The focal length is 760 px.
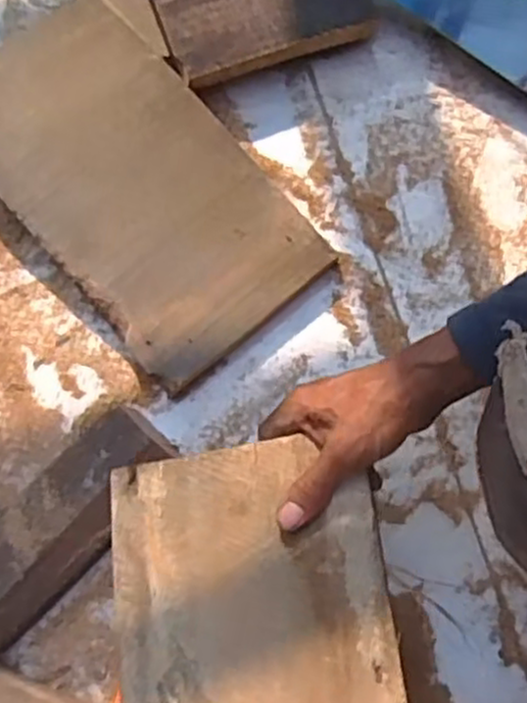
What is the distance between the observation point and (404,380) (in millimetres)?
454

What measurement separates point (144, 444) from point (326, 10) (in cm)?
42.2

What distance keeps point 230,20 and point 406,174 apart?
207mm

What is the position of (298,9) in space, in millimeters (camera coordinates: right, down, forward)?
(35, -310, 686)

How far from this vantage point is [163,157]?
0.667 metres

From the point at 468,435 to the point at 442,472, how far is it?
0.123 ft

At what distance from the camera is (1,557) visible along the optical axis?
0.588 meters

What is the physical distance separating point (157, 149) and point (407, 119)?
0.231 meters

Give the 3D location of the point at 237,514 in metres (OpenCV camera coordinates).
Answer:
(-0.014, 0.102, 0.486)

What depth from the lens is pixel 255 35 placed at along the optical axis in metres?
0.678

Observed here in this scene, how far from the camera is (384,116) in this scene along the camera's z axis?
0.699m

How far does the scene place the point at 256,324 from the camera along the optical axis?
0.643 m

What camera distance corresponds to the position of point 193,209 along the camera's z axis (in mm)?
655

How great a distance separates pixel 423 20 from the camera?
69.2cm

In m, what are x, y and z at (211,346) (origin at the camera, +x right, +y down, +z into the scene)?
(-0.040, -0.005, 0.640)

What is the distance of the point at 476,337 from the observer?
440 millimetres

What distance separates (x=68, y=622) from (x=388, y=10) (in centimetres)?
59.9

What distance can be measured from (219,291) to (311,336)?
8.7 cm
